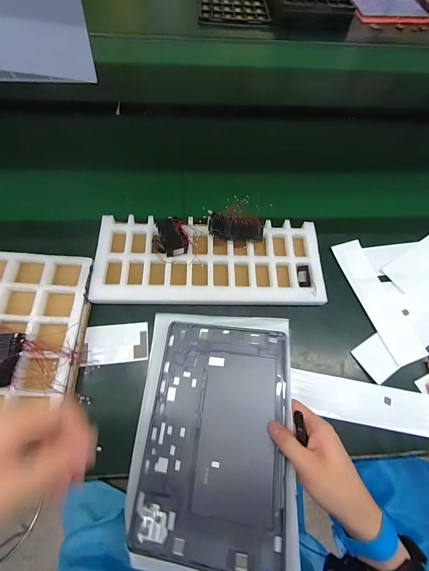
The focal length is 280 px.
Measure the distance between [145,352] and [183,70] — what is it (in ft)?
3.72

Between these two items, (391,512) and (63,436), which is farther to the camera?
(391,512)

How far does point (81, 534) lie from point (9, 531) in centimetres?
56.4

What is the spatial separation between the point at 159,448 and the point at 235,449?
93mm

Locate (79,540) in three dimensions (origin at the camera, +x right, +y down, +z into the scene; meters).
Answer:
(-0.217, 0.403, 0.473)

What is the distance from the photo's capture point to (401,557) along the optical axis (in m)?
0.30

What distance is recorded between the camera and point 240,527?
0.33 m

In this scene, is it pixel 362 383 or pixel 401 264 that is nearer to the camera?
pixel 362 383

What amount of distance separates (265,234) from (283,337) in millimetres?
191

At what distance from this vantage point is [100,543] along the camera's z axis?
0.46 metres

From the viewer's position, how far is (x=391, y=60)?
1.02 meters

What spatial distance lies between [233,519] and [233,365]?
160mm

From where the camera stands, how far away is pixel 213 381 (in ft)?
1.28

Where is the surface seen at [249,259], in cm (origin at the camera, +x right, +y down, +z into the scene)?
(5.8, -4.5, 47.8)

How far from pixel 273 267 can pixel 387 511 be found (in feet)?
1.59

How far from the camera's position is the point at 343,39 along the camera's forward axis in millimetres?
848

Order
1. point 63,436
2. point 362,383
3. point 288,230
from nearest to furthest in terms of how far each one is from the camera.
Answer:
1. point 63,436
2. point 362,383
3. point 288,230

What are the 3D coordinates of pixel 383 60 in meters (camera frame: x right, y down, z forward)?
(0.629, -0.843, 1.028)

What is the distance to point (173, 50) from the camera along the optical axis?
0.97 meters

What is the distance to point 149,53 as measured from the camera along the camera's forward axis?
919 millimetres

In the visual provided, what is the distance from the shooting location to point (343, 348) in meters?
0.47

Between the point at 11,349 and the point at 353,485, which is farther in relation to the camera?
the point at 11,349

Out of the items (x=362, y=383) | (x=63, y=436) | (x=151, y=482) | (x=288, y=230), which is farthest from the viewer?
(x=288, y=230)
